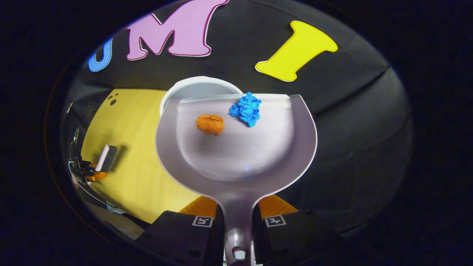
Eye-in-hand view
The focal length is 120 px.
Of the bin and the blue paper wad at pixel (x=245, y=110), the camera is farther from the bin.
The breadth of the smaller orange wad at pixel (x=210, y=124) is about 4.4 cm.
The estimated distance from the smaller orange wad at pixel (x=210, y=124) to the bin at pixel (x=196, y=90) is 24.4 cm.
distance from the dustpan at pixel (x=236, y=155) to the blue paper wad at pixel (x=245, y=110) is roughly 7.3 cm
